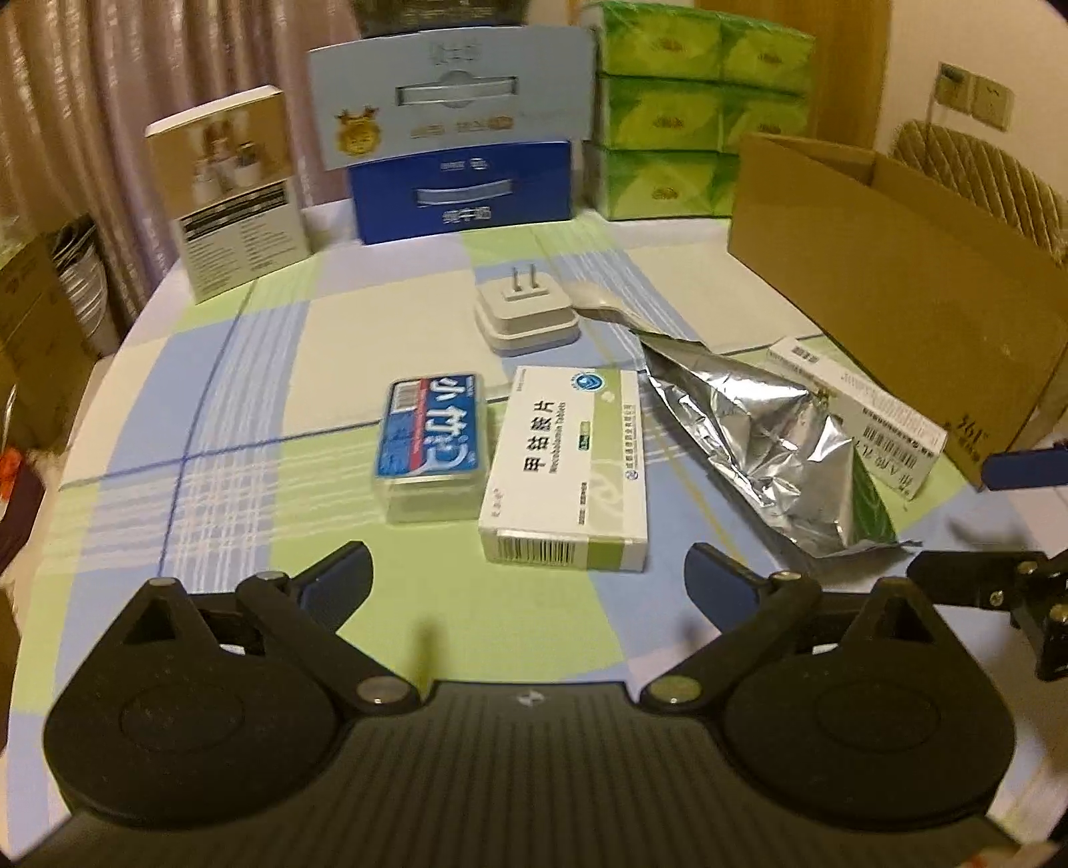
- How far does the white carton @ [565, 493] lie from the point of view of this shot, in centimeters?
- around 21.5 centimeters
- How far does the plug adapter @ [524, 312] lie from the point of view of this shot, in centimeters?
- around 31.7 centimeters
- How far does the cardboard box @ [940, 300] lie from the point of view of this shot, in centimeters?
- around 22.8 centimeters
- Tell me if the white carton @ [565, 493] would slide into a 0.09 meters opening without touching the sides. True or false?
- true
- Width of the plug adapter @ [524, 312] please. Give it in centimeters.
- around 6.4 centimeters
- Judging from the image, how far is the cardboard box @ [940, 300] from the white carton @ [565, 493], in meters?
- around 0.268 meters
